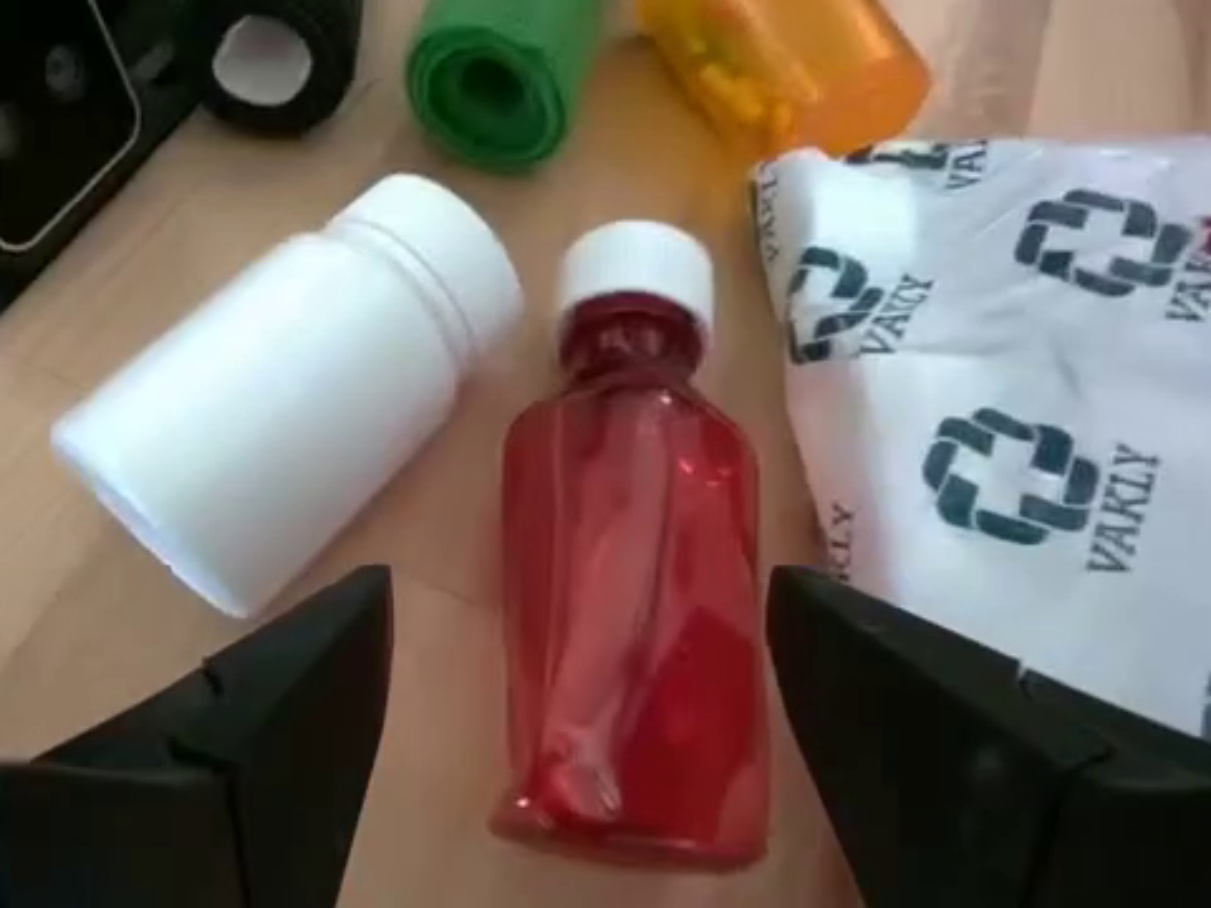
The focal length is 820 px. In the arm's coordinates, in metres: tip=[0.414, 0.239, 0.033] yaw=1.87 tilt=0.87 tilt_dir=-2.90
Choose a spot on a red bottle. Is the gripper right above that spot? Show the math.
Red bottle: pixel (634, 581)
Going straight down, the gripper lands at: (580, 599)
Offset right in the image ≈ 0.008 m
Offset up in the image ≈ 0.002 m
Image right, in the arm's axes = (cos(yaw), sin(yaw)) = (cos(1.87), sin(1.87)) = (-0.295, 0.956)
Image up, in the arm's axes = (-sin(yaw), cos(yaw)) = (-0.956, -0.295)
Move = offset right × image right + offset up × image up = 0.008 × (-0.295, 0.956) + 0.002 × (-0.956, -0.295) = (-0.004, 0.007) m
Target = tip + move = (0.414, 0.239) + (-0.004, 0.007) = (0.410, 0.246) m
Distance to move = √((-0.004)² + 0.007²) = 0.008 m
Lined up (within 0.02 m)? 0.008 < 0.02, so yes
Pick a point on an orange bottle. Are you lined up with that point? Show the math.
Orange bottle: pixel (785, 59)
Going straight down, the gripper lands at: (580, 599)
Offset right in the image ≈ 0.049 m
Offset up in the image ≈ 0.119 m
Image right, in the arm's axes = (cos(yaw), sin(yaw)) = (cos(1.87), sin(1.87)) = (-0.295, 0.956)
Image up, in the arm's axes = (-sin(yaw), cos(yaw)) = (-0.956, -0.295)
Move = offset right × image right + offset up × image up = 0.049 × (-0.295, 0.956) + 0.119 × (-0.956, -0.295) = (-0.128, 0.012) m
Target = tip + move = (0.414, 0.239) + (-0.128, 0.012) = (0.286, 0.251) m
Distance to move = √((-0.128)² + 0.012²) = 0.129 m
Lined up (within 0.02 m)? 0.129 ≥ 0.02, so no
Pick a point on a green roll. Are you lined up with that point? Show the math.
Green roll: pixel (500, 74)
Going straight down, the gripper lands at: (580, 599)
Offset right in the image ≈ -0.011 m
Offset up in the image ≈ 0.111 m
Image right, in the arm's axes = (cos(yaw), sin(yaw)) = (cos(1.87), sin(1.87)) = (-0.295, 0.956)
Image up, in the arm's axes = (-sin(yaw), cos(yaw)) = (-0.956, -0.295)
Move = offset right × image right + offset up × image up = -0.011 × (-0.295, 0.956) + 0.111 × (-0.956, -0.295) = (-0.103, -0.043) m
Target = tip + move = (0.414, 0.239) + (-0.103, -0.043) = (0.311, 0.196) m
Distance to move = √((-0.103)² + (-0.043)²) = 0.112 m
Lined up (within 0.02 m)? 0.112 ≥ 0.02, so no
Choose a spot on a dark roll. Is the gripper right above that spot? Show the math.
Dark roll: pixel (281, 54)
Going straight down, the gripper lands at: (580, 599)
Offset right in the image ≈ -0.054 m
Offset up in the image ≈ 0.112 m
Image right, in the arm's axes = (cos(yaw), sin(yaw)) = (cos(1.87), sin(1.87)) = (-0.295, 0.956)
Image up, in the arm's axes = (-sin(yaw), cos(yaw)) = (-0.956, -0.295)
Move = offset right × image right + offset up × image up = -0.054 × (-0.295, 0.956) + 0.112 × (-0.956, -0.295) = (-0.091, -0.085) m
Target = tip + move = (0.414, 0.239) + (-0.091, -0.085) = (0.323, 0.154) m
Distance to move = √((-0.091)² + (-0.085)²) = 0.125 m
Lined up (within 0.02 m)? 0.125 ≥ 0.02, so no
